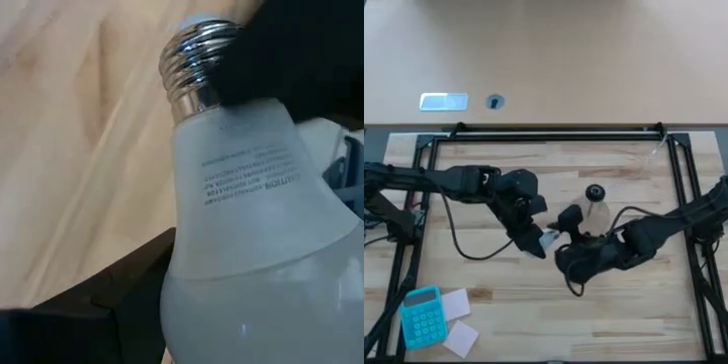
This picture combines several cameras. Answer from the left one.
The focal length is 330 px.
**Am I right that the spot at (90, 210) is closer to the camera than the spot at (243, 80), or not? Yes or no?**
no

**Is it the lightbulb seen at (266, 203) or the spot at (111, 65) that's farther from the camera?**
the spot at (111, 65)

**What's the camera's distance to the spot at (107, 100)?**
32.7 cm

